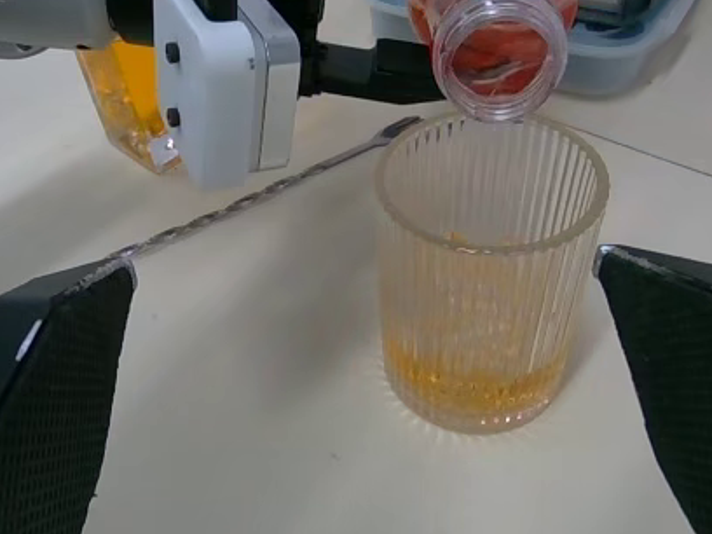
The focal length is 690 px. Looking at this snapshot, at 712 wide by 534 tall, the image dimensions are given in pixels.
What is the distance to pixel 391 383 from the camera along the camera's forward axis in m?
0.265

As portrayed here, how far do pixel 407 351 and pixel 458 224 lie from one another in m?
0.050

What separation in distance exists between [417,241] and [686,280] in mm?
118

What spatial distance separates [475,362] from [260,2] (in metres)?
0.128

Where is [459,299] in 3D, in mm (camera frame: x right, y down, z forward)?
(30, 9, 206)

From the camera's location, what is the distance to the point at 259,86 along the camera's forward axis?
6.87 inches

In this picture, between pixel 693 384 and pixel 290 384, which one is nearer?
pixel 693 384

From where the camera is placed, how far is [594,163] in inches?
8.29

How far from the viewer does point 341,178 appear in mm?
350

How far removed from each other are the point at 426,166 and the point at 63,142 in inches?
9.86

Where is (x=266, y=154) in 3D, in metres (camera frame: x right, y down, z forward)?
(-0.026, -0.032, 0.193)

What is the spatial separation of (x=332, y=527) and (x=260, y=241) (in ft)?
0.456

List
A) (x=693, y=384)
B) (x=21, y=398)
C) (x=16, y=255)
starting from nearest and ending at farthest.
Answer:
(x=21, y=398) → (x=693, y=384) → (x=16, y=255)

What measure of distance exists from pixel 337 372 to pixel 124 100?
17.7cm

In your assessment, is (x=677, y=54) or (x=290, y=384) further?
(x=677, y=54)

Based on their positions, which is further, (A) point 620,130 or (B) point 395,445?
(A) point 620,130

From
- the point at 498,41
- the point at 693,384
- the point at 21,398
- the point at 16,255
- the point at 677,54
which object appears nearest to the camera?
the point at 21,398

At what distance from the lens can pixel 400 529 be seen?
0.229 m

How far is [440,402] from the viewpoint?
24.6 centimetres

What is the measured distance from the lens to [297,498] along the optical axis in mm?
236

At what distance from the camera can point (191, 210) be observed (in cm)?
33.8

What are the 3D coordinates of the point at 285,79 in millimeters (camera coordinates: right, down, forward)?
(-19, -49, 177)

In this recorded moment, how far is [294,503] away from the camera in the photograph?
0.234 m
